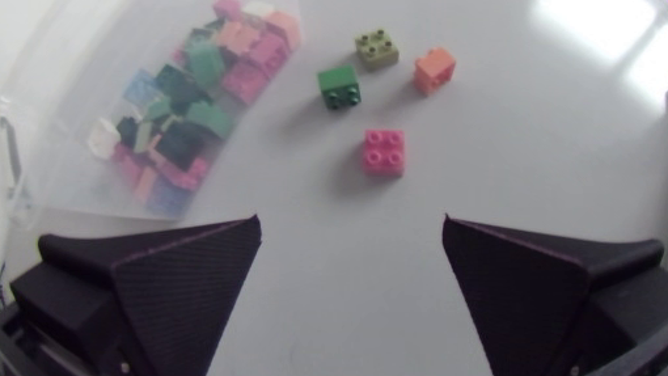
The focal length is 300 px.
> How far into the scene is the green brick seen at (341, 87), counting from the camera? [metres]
0.227
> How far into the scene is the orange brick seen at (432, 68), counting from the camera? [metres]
0.218
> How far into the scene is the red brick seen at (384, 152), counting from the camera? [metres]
0.221
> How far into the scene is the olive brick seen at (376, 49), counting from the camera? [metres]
0.240
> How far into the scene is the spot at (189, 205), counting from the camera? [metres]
0.259
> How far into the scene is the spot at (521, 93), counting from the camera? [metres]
0.231
